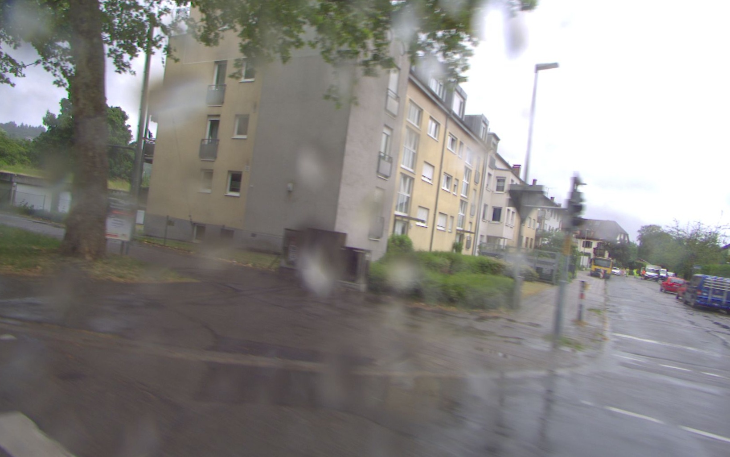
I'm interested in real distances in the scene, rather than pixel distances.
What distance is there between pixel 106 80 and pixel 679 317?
22.4m

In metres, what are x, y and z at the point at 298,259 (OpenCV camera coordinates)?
(-1.88, 0.83, 12.33)

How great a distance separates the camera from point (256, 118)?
2107cm

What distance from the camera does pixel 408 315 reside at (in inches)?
450

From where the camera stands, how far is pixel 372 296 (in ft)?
36.9

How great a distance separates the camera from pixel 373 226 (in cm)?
1959

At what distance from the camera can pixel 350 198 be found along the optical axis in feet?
57.9

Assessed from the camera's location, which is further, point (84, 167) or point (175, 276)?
point (175, 276)

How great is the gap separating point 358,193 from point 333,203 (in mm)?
1553

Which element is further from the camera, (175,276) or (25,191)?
(25,191)

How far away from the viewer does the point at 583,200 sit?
31.0ft

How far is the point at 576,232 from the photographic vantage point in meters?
9.45

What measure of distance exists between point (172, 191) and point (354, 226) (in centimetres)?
1157

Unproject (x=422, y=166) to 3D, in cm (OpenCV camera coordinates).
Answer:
(354, -365, 2710)

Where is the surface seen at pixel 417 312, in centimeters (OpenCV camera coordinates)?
(118, 182, 988)

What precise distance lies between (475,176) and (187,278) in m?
31.4

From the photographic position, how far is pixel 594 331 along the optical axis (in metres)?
11.0

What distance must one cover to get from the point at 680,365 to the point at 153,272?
10.4 meters

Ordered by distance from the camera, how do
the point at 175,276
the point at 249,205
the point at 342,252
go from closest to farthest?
the point at 175,276 → the point at 342,252 → the point at 249,205

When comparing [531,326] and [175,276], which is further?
[531,326]

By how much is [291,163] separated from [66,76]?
8.08 m

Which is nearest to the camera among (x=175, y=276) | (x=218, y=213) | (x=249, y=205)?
(x=175, y=276)

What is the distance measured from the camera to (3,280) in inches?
259
